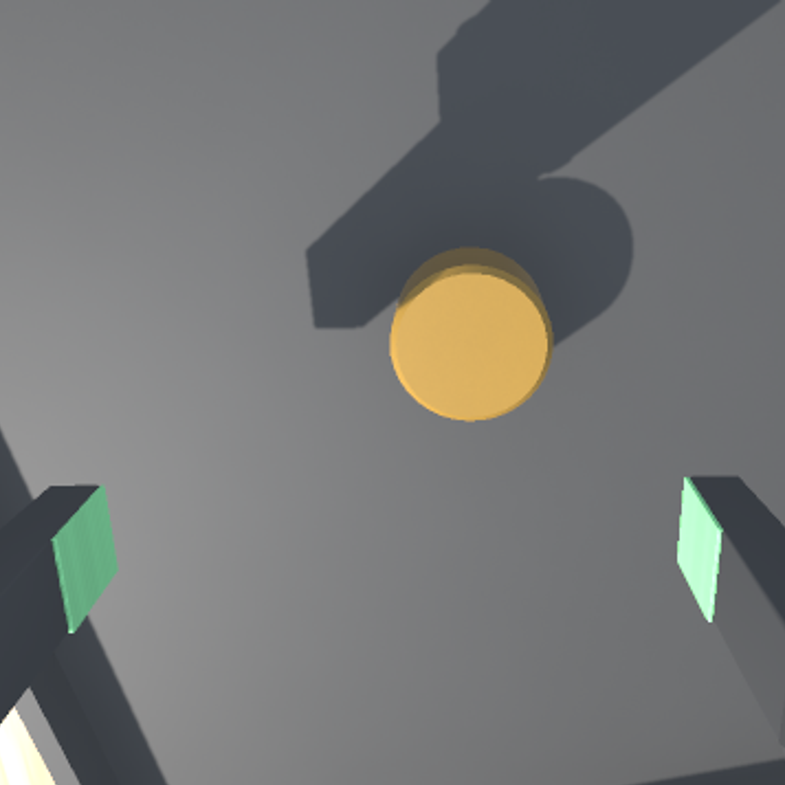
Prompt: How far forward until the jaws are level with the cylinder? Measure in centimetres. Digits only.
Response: 2.3

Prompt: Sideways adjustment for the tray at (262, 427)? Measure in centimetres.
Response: left by 3.5

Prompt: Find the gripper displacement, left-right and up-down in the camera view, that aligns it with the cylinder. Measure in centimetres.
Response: right by 1.5, up by 3.0

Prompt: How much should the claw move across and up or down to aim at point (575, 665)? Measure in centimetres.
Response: right by 4.3, down by 6.8

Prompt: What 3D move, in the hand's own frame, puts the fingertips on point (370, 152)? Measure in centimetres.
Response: left by 0.6, up by 6.5, forward by 4.3

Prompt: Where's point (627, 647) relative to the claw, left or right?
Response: right

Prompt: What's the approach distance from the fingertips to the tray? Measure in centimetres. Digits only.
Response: 4.5

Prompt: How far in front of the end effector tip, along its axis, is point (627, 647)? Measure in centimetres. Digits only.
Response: 4.7

